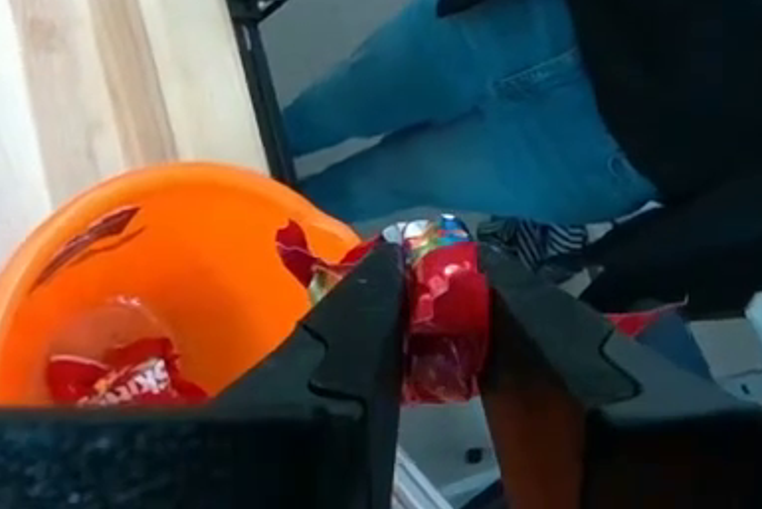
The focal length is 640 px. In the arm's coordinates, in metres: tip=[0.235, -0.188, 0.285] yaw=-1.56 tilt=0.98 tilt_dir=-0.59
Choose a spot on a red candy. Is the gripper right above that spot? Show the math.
Red candy: at (438, 296)
Where the gripper would land: (25, 375)
Offset right in the picture ~ -0.014 m (measured parallel to the ground, though from here the point appears right of the landing spot)
Offset up in the picture ~ -0.008 m (measured parallel to the ground, though from here the point appears above the landing spot)
Picture right, in the arm's axes = (cos(yaw), sin(yaw)) = (cos(-1.56), sin(-1.56)) = (0.011, -1.000)
Picture up, in the arm's axes = (-sin(yaw), cos(yaw)) = (1.000, 0.011)
Move = offset right * picture right + offset up * picture up = -0.014 * (0.011, -1.000) + (-0.008) * (1.000, 0.011) = (-0.008, 0.014) m
Goal = tip + move = (0.235, -0.188) + (-0.008, 0.014) = (0.227, -0.174) m
Distance to move = sqrt((-0.008)**2 + 0.014**2) = 0.016 m
Lined up (within 0.02 m)? 0.016 < 0.02, so yes
